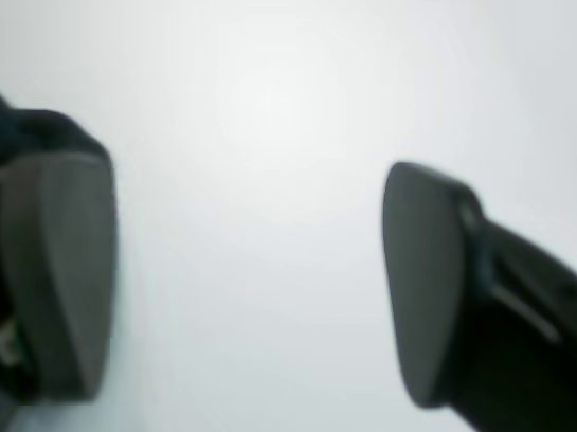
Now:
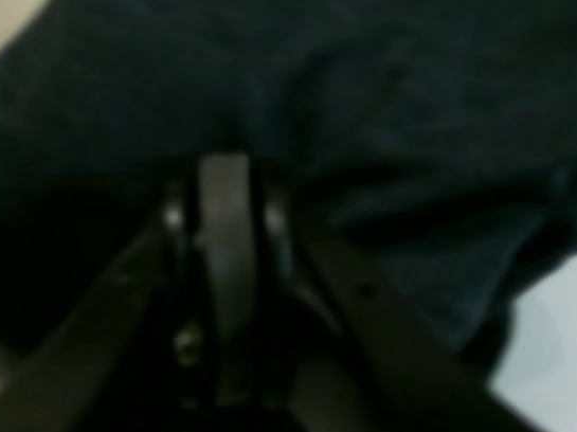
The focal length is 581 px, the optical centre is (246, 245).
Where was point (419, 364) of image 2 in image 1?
on the gripper
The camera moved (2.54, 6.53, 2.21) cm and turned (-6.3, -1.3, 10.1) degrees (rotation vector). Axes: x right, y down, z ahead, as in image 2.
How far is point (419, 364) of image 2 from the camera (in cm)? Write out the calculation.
Same point in image 1: it moves with the camera, so can't triangulate
Depth ≈ 6.9 cm
